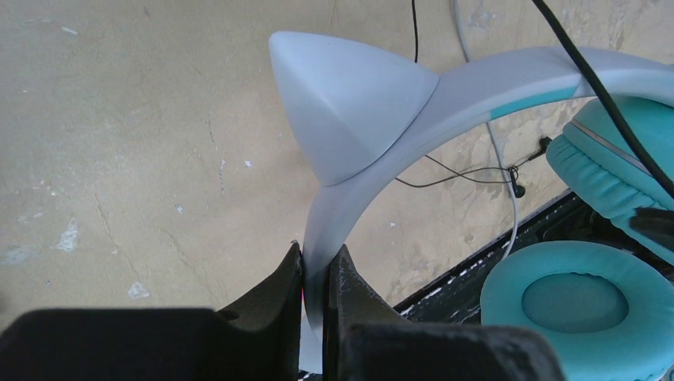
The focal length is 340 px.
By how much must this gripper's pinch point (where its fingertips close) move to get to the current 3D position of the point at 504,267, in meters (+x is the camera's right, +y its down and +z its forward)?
(0.100, 0.017, 0.046)

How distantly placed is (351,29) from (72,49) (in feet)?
0.713

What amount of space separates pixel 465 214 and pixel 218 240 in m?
0.275

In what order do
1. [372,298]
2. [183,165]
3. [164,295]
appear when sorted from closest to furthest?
[372,298], [183,165], [164,295]

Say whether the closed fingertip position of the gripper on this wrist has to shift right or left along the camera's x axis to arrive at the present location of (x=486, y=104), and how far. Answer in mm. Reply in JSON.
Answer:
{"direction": "right", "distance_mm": 46}

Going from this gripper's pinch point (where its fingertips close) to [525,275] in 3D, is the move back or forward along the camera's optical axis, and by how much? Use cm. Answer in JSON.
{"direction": "forward", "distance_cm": 3.5}

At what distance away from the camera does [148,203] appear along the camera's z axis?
28.9 centimetres

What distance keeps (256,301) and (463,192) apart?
1.150 ft

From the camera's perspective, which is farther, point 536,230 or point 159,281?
point 536,230

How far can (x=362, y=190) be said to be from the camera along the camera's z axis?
0.335 feet

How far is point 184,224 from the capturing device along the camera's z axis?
303 mm

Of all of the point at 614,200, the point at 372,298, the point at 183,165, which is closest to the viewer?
the point at 372,298

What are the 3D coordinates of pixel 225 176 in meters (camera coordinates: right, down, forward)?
(-0.104, -0.015, 0.304)

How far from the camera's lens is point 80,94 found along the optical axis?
254mm

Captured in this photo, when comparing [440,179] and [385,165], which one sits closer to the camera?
[385,165]

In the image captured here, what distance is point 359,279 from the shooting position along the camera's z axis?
101 millimetres

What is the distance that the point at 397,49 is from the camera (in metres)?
0.324

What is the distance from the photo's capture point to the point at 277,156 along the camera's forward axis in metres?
0.314

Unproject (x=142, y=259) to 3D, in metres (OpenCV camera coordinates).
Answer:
(-0.176, 0.058, 0.299)

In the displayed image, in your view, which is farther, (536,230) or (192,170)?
(536,230)

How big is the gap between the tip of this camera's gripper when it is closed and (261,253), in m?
0.202

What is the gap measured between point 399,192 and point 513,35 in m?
0.207

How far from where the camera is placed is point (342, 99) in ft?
0.310

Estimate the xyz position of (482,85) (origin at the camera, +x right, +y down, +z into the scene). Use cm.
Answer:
(3.9, -3.0, 9.4)

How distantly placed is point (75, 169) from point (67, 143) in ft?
0.068

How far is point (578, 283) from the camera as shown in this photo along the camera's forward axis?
0.173 meters

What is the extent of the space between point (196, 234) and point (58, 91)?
149 mm
